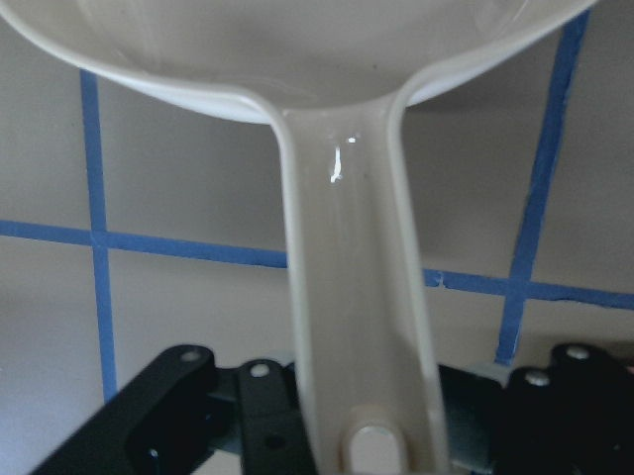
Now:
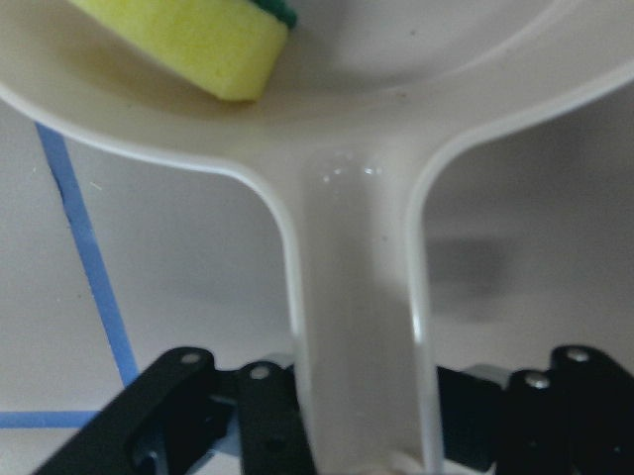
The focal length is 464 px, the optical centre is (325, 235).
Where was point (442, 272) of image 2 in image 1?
hidden
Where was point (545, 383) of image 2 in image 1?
on the gripper
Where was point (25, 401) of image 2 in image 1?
[17, 209]
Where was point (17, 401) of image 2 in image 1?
[11, 208]
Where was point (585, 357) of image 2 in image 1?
on the gripper
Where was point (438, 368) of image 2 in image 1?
on the gripper
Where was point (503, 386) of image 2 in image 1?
on the gripper
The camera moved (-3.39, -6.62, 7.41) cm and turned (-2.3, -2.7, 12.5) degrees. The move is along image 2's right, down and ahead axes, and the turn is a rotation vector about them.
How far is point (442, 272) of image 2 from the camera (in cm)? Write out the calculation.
Same point in image 1: hidden, so can't triangulate
Depth ≈ 17.3 cm
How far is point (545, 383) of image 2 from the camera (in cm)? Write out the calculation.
Same point in image 1: it moves with the camera, so can't triangulate
Depth ≈ 9.9 cm
